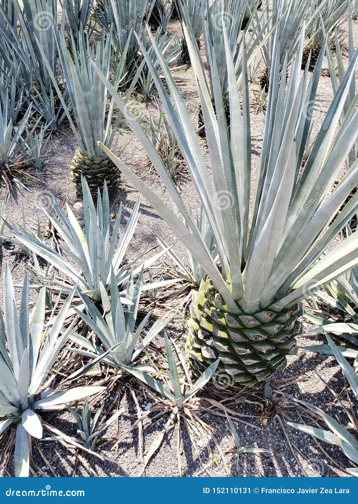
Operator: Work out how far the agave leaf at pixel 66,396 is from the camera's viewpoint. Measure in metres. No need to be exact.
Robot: 1.6
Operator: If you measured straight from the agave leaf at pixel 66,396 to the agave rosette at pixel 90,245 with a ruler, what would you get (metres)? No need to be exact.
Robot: 0.6
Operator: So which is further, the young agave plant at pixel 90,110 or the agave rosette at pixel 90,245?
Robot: young agave plant
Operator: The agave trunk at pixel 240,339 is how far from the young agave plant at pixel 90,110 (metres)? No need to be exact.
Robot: 1.6
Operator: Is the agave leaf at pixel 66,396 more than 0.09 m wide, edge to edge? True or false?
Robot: False
